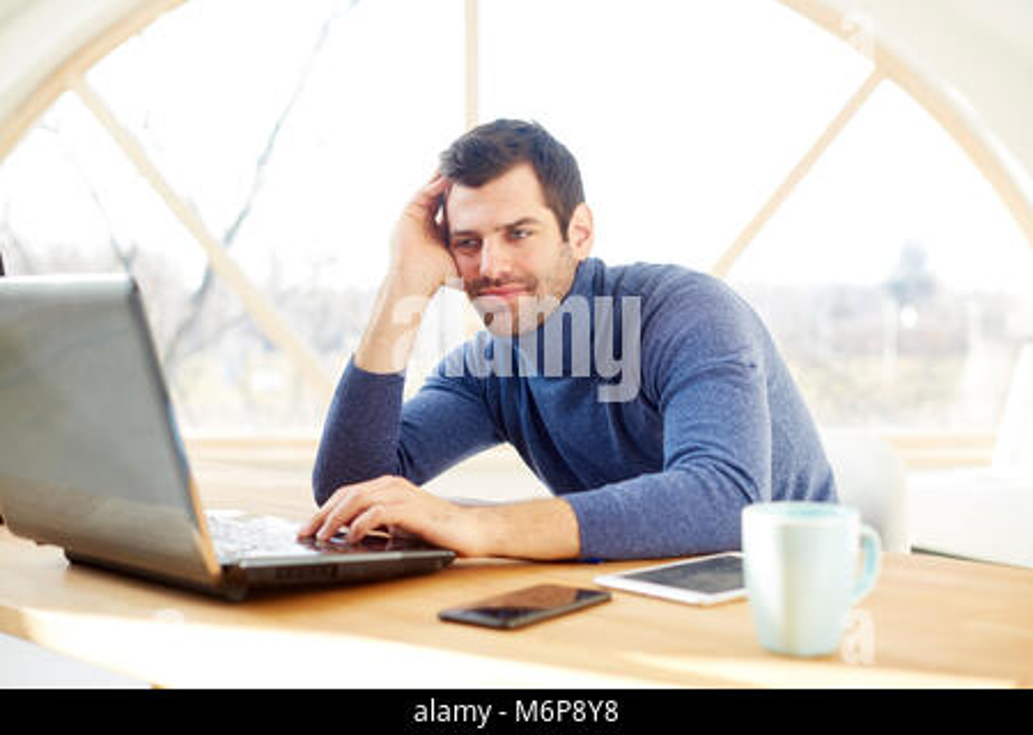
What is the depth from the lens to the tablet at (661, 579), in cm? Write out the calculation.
Opposite edges: (596, 583), (743, 559)
Actual size across the line of sight ~ 13.6 cm
Size in the image = sqrt((743 - 596)**2 + (583 - 559)**2) = 149 px
Focal length ~ 1100 px
Depth = focal length * actual size / size in the image = 1100 * 13.6 / 149 = 100.4 cm
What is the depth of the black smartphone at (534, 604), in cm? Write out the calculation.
Opposite edges: (437, 616), (610, 594)
Actual size across the line of sight ~ 14.2 cm
Size in the image = sqrt((610 - 437)**2 + (616 - 594)**2) = 174 px
Depth = focal length * actual size / size in the image = 1100 * 14.2 / 174 = 89.8 cm
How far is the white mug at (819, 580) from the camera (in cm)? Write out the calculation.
Opposite edges: (811, 502), (811, 657)
Actual size across the line of sight ~ 10.9 cm
Size in the image = 657 - 502 = 155 px
Depth = focal length * actual size / size in the image = 1100 * 10.9 / 155 = 77.4 cm
